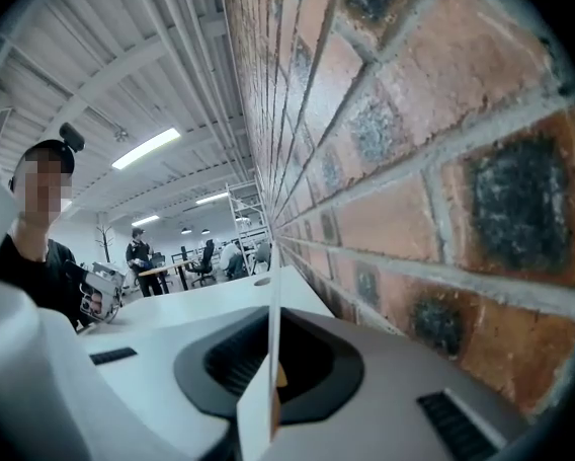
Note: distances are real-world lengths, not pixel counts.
1. The point at (195,279) to the point at (327,111), how far?
My estimate is 490.2 centimetres.
2. Is the point at (376,323) more remote from the camera than the point at (218,277)?
no
3. The point at (343,141) vs the point at (302,163), which is nearer the lens?
The nearer one is the point at (343,141).
4. Need to know the nearer one: the point at (327,111) or the point at (174,209).
The point at (327,111) is closer to the camera.
5. Say the depth of the point at (195,279).
Roughly 391.5 centimetres.
